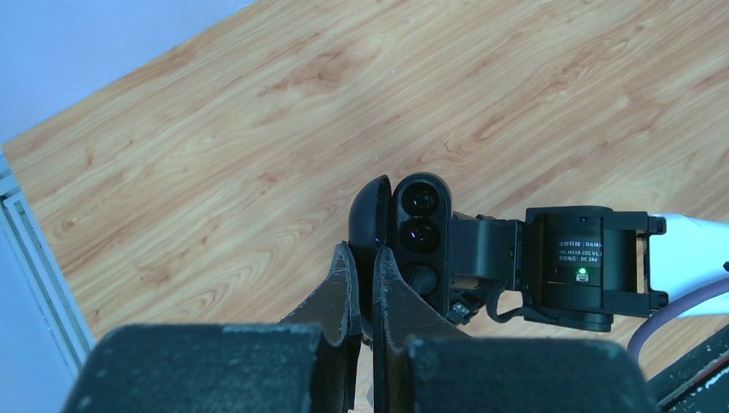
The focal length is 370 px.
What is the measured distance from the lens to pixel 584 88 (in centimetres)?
50.5

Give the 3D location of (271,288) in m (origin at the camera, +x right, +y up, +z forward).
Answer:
(-0.126, -0.099, 0.468)

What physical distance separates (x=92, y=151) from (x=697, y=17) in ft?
2.827

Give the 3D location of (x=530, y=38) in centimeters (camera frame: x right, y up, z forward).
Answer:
(22.5, 24.2, 51.9)

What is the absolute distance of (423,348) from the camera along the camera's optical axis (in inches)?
1.32

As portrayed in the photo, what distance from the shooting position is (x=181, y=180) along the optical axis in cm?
49.3

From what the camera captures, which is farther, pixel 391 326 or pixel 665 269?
pixel 665 269

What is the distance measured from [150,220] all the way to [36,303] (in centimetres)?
19.7

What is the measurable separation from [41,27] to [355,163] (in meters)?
0.378

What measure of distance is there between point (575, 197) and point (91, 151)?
0.650m

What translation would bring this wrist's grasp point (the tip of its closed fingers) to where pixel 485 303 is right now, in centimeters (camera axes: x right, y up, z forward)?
(9.6, -6.0, 15.7)

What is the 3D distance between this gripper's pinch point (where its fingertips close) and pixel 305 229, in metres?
0.341

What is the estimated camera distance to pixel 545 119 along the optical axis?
1.636 feet

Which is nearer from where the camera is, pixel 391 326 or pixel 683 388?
pixel 391 326

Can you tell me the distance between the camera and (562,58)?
51.3cm

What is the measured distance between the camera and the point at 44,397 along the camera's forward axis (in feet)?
1.458

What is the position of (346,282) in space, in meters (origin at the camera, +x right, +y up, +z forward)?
(-0.007, -0.020, 0.102)

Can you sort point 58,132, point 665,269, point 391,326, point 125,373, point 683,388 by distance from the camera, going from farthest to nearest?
point 58,132, point 683,388, point 665,269, point 391,326, point 125,373

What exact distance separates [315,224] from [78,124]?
1.184 ft

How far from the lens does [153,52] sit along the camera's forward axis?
0.513m

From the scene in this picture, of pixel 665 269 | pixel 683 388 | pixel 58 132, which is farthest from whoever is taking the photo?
pixel 58 132

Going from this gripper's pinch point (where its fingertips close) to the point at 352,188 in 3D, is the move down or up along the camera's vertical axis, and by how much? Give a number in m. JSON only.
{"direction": "up", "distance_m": 0.046}

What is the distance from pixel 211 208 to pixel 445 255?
415 mm

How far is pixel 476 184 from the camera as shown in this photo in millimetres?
485

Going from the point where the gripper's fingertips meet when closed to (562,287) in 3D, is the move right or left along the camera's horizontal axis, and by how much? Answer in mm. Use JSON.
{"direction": "right", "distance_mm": 132}

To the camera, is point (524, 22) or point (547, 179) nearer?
point (547, 179)

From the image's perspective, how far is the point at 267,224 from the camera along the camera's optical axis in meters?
0.482
